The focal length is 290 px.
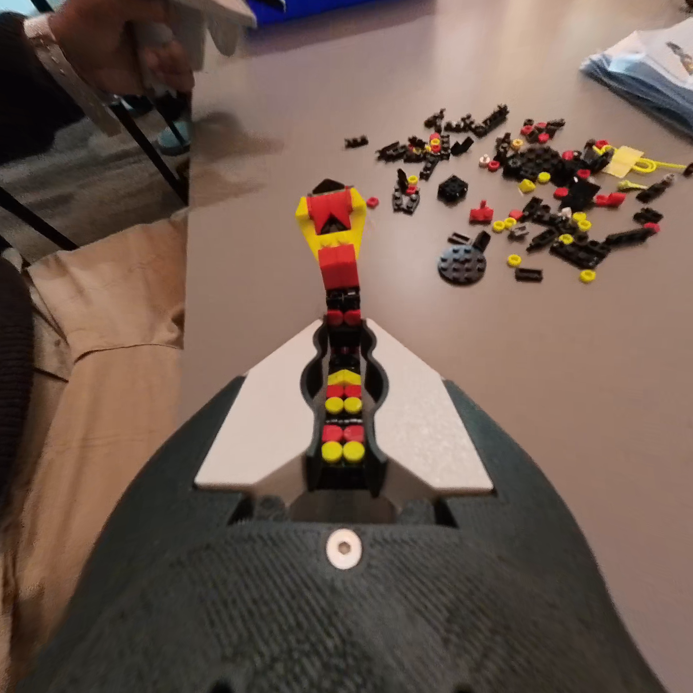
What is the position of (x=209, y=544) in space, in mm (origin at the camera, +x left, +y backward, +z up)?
(24, -50, -34)

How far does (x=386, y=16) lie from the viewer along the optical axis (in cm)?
37.3

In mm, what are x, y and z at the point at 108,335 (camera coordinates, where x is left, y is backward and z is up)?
(233, -286, 11)

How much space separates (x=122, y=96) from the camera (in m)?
0.292

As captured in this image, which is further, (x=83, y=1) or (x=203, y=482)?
(x=83, y=1)

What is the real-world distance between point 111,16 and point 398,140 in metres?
0.251

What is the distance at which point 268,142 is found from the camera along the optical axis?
11.72 inches

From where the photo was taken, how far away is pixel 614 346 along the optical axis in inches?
6.74

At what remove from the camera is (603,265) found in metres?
0.193

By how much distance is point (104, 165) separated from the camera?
5.240 ft

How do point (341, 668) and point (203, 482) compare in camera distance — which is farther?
point (203, 482)

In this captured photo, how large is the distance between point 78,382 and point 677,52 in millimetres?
580

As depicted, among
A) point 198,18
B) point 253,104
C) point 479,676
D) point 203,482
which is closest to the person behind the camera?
point 479,676

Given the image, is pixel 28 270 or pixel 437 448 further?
pixel 28 270

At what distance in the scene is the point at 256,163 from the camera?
28.6 centimetres

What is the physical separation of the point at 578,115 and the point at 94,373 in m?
0.484

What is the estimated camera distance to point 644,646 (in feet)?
0.394

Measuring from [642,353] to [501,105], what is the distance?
24.2cm

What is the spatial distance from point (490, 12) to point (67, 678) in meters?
0.567

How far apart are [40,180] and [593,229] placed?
2484mm

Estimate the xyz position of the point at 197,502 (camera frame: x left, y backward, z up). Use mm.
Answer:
(31, -60, -32)

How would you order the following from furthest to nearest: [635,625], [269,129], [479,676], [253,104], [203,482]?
[253,104]
[269,129]
[635,625]
[203,482]
[479,676]

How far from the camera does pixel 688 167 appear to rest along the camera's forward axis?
0.690 feet
